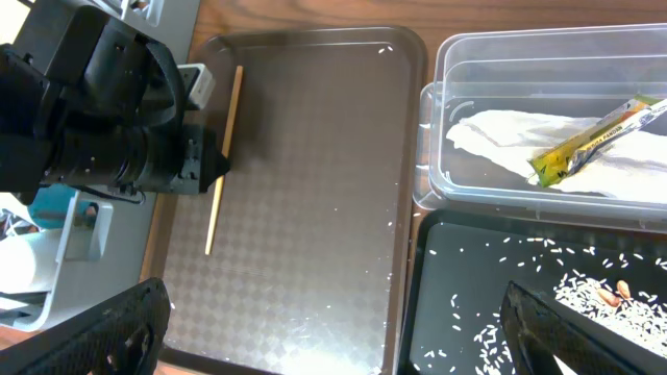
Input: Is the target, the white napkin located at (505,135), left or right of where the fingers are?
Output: right
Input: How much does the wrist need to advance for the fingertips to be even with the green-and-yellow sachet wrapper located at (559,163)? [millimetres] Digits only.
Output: 200
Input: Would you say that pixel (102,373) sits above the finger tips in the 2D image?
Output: no
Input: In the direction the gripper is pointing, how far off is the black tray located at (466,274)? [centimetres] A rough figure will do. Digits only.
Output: 19
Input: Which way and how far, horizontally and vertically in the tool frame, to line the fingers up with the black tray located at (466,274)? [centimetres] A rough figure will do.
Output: 13 right / 14 down
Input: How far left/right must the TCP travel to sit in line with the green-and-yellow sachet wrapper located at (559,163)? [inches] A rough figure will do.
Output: 8 right
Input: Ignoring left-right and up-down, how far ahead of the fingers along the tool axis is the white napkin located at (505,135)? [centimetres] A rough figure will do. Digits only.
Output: 24
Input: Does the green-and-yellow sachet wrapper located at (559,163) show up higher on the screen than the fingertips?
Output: yes
